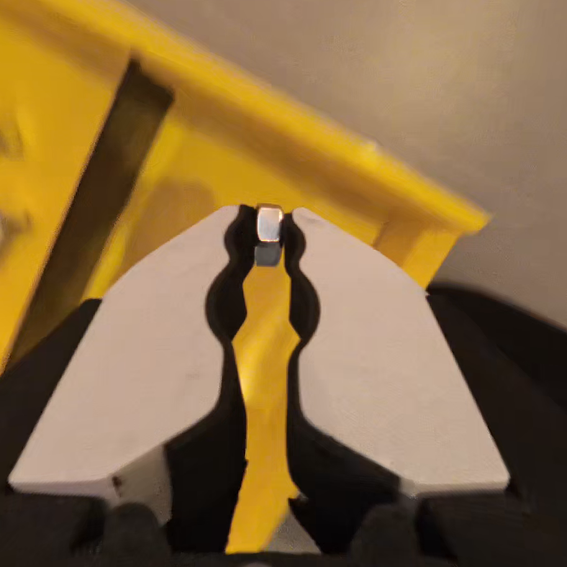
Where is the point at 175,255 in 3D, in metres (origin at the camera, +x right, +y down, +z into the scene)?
(-0.023, -0.006, 0.106)

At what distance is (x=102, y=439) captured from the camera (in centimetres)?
7.0

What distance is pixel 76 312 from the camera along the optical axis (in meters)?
0.09

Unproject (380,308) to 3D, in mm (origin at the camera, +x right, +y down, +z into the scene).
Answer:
(18, 4, 93)

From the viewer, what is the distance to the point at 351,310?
0.303 ft

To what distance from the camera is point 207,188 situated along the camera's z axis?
0.872 feet

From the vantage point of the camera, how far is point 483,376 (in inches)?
3.17

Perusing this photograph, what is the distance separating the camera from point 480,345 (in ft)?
0.28

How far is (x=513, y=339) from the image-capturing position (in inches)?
10.51

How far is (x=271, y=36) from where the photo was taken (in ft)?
0.80

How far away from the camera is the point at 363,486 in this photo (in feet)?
0.23

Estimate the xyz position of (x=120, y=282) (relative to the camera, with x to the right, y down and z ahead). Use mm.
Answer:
(-32, -1, 99)
